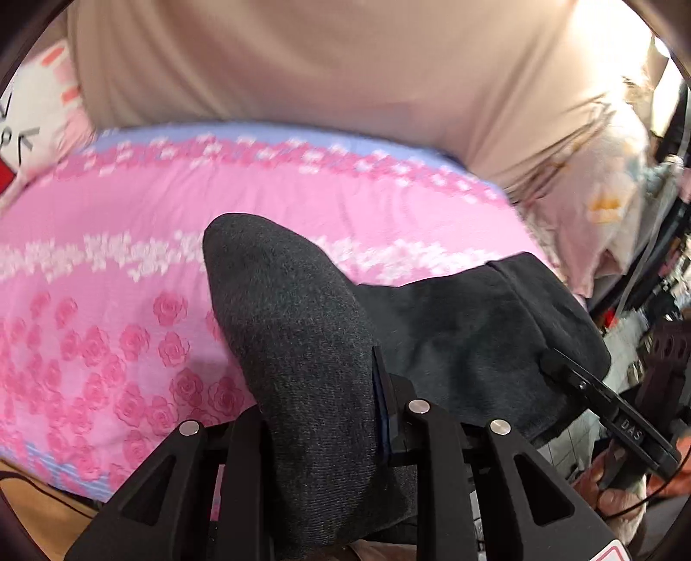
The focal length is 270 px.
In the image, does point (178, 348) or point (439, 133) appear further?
point (439, 133)

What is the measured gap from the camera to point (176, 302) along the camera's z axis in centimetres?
21.2

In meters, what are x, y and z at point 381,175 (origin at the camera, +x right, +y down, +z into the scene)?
(0.064, -0.217, 0.471)

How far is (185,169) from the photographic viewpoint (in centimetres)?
32.5

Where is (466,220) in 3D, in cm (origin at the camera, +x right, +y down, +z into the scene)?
(22.9, -13.4, 46.6)

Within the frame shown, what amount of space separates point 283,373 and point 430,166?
64.3 cm

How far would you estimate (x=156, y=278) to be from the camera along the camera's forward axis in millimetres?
217

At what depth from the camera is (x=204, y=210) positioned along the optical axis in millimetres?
291

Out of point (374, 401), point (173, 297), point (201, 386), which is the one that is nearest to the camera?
point (374, 401)

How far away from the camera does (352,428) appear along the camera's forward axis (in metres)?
0.074

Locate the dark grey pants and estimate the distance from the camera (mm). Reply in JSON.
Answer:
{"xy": [302, 328], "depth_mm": 90}

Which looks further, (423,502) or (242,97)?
(242,97)

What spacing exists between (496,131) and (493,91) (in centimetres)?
11.8

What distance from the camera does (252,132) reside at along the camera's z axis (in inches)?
18.25

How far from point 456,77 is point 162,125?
669 mm

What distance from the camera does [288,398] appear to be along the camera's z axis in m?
0.075

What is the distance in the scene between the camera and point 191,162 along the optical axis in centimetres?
34.1

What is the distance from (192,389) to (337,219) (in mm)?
258
